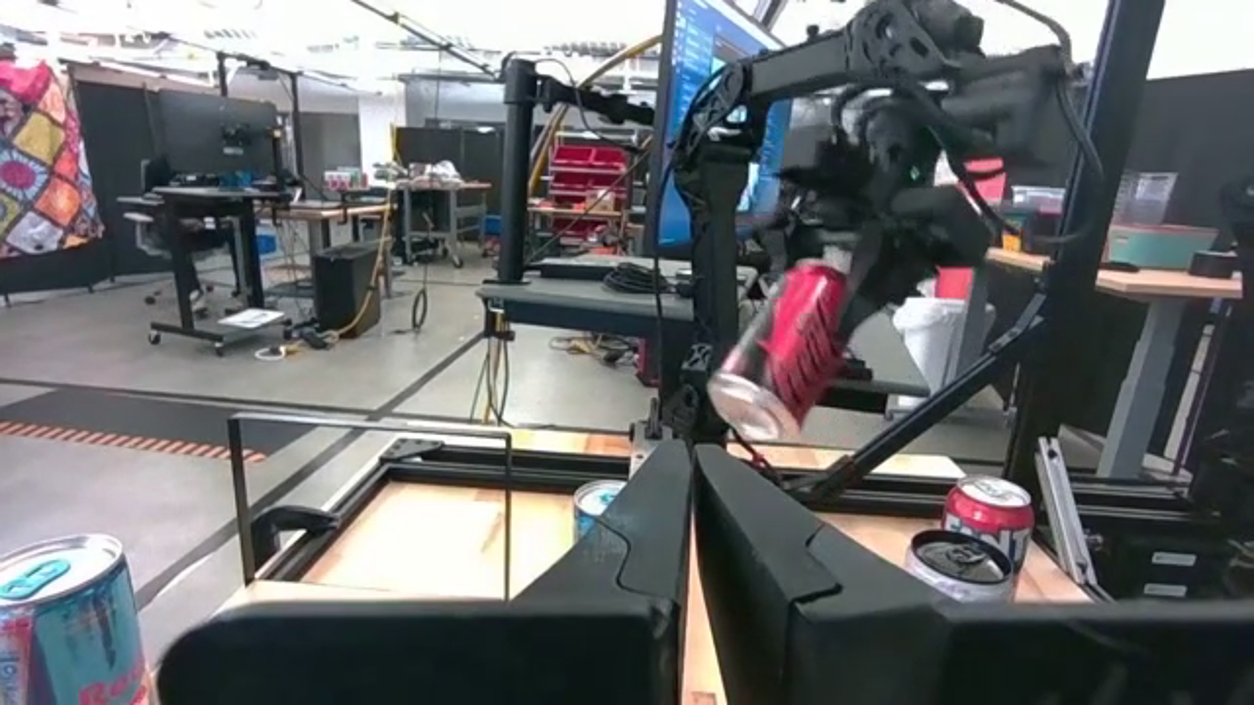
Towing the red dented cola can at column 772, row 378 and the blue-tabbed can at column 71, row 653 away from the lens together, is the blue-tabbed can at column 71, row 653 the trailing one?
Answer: yes
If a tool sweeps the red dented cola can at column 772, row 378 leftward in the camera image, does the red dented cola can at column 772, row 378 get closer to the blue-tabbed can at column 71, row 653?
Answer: yes
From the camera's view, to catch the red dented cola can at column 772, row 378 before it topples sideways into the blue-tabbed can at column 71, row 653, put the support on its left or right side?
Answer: left
